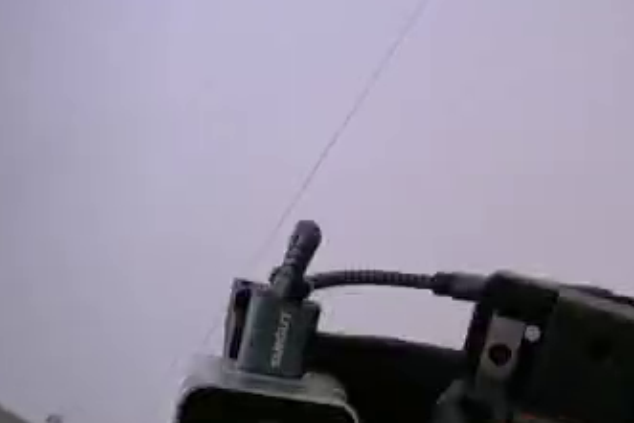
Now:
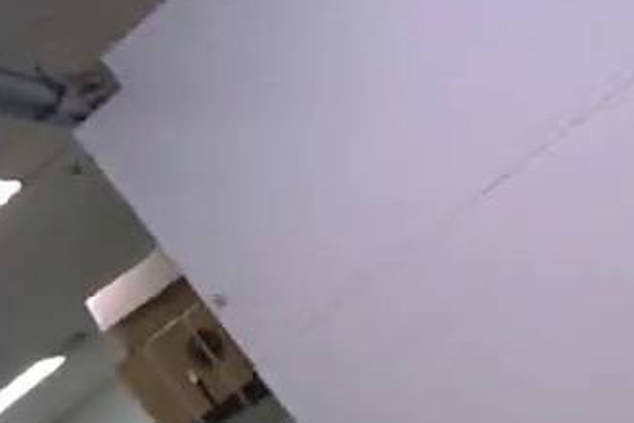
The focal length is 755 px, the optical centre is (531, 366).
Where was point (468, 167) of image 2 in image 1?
[262, 193]
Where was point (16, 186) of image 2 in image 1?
out of view
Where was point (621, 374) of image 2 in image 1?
hidden
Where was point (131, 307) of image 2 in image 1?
out of view
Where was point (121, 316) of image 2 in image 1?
out of view
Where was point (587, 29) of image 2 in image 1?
[331, 13]
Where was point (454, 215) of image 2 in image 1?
[267, 247]
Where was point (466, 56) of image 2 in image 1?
[219, 81]
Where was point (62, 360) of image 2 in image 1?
out of view
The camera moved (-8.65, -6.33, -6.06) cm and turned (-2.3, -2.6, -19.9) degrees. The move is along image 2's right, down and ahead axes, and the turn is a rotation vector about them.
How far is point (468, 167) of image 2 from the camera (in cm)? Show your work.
Same point in image 1: (262, 193)
Lens distortion: small
With the camera's turn undone = (262, 193) rotated by (2.3, 2.6, 19.9) degrees = (376, 88)
Parallax in x = 376 − 468 = -92 px
Pixels from centre = 376 − 531 = -155 px
Depth = (focal length × move right − pixels from centre × move ahead) / parallax = (755 × (-8.65) − (-155) × (-6.06)) / (-92) = (-6530.75 − 939.3) / (-92) = -7470.05 / (-92) = 81.2 cm
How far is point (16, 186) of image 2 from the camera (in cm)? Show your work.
Same point in image 1: out of view, so can't triangulate
Estimated depth ≈ 259.1 cm
